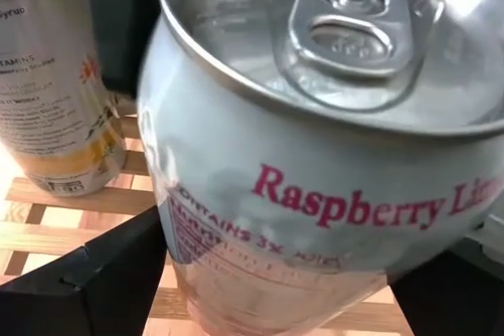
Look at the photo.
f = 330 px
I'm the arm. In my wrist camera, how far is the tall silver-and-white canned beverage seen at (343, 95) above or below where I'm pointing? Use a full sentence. In the gripper's frame, the tall silver-and-white canned beverage seen at (343, 95) sits relative to its pointing line, up or down, at 4.7 cm up.
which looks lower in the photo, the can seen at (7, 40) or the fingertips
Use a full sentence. In the photo, the fingertips appear lower than the can seen at (7, 40).
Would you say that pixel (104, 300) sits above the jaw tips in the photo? No.
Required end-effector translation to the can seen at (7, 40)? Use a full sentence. The end effector reaches the can seen at (7, 40) with its fingertips after moving 8.1 cm left, 5.7 cm up and 0.7 cm forward.
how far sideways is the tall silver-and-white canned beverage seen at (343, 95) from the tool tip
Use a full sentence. The lateral offset of the tall silver-and-white canned beverage seen at (343, 95) from the gripper fingertips is 0.7 cm right.
